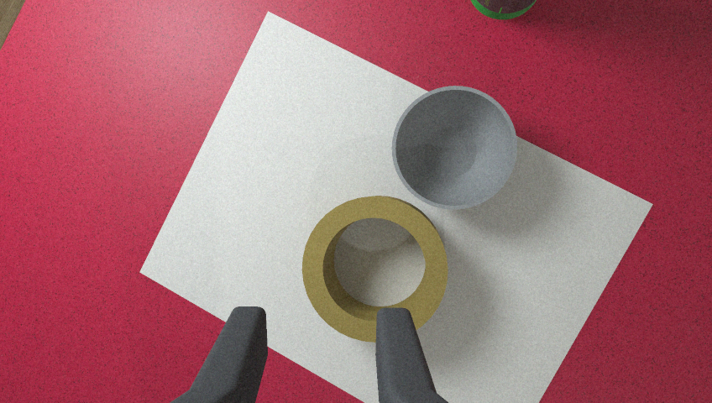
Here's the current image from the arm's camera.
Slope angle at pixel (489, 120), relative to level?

63°

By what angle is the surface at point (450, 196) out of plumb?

29°

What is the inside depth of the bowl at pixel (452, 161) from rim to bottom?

4.4 centimeters

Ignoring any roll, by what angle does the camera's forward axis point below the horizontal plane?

82°

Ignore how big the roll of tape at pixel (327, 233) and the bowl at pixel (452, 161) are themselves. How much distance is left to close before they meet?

0.8 centimeters

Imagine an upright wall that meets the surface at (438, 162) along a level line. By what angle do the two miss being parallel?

90°

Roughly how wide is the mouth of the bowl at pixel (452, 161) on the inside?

8.3 centimeters

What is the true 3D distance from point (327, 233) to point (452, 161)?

11.7 centimeters

